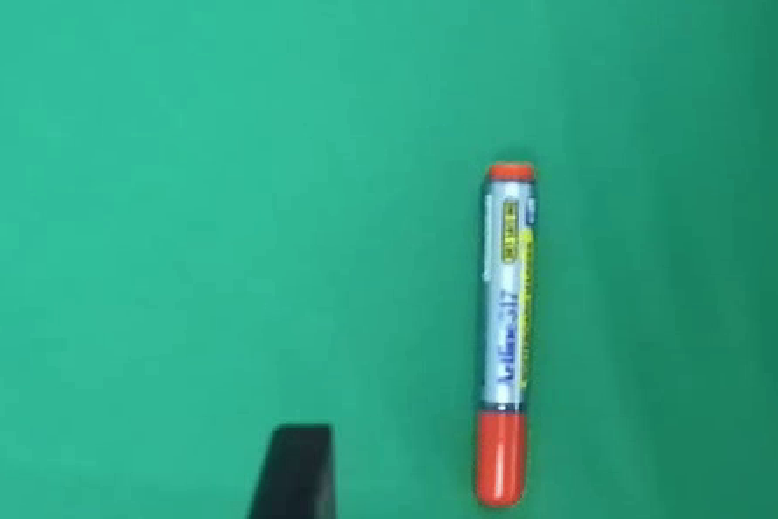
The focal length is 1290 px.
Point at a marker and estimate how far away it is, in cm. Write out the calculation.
Location: (505, 263)
Edges: (500, 506), (511, 164)
Span in the image = √((511 − 500)² + (506 − 164)²) = 342 px
Real span ≈ 12.8 cm
Distance from the camera = focal length × real span / span in the image = 1290 × 12.8 / 342 = 48.3 cm
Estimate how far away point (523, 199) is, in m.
0.47
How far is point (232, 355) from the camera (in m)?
0.48
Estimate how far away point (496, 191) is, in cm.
47.4
